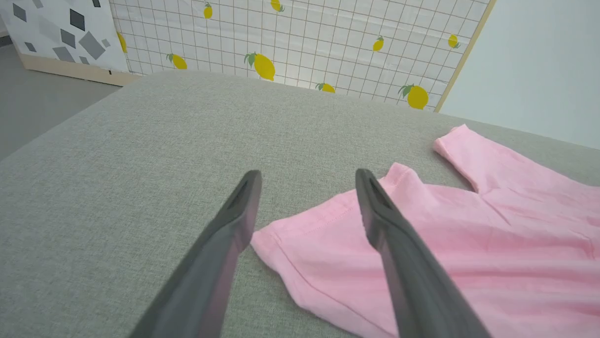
- further back: the lemon-print panel near (304, 36) or the garment near (452, 248): lemon-print panel
- the spot at pixel (530, 244) z distance from camera (inches): 7.8
- est. distance the spot at pixel (65, 281) to the lemon-print panel near (304, 36) (inches): 33.8
